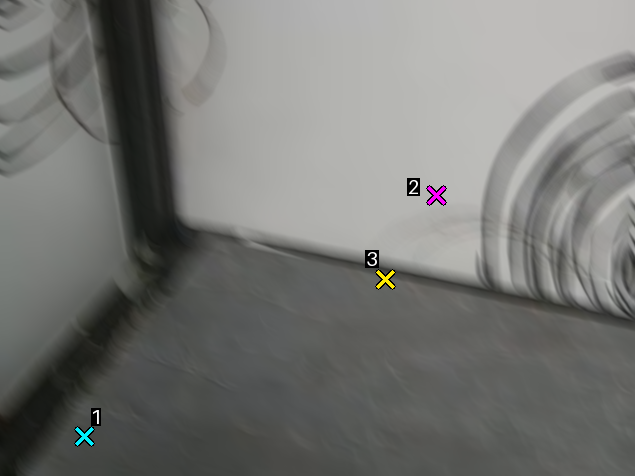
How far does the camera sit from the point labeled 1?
411 millimetres

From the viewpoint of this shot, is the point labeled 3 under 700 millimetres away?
Yes

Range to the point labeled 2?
505 millimetres

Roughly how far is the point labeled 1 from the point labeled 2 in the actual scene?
271 millimetres

